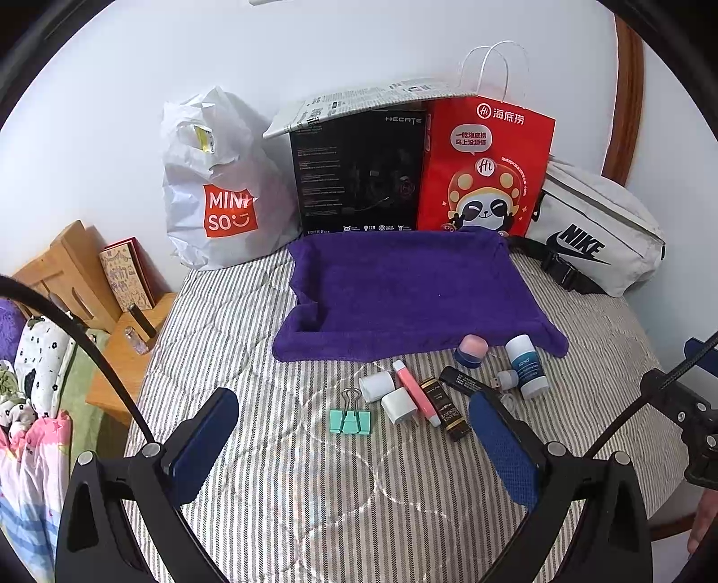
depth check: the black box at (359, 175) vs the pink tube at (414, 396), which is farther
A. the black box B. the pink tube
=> A. the black box
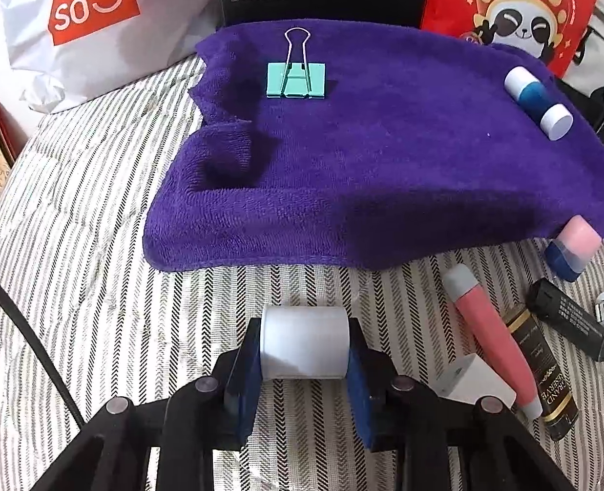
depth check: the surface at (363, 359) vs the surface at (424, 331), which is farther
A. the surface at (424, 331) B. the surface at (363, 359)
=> A. the surface at (424, 331)
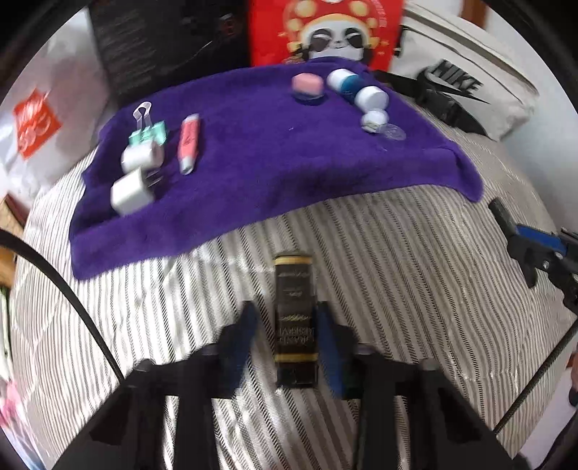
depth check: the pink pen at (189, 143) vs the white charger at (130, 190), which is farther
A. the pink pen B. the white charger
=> A. the pink pen
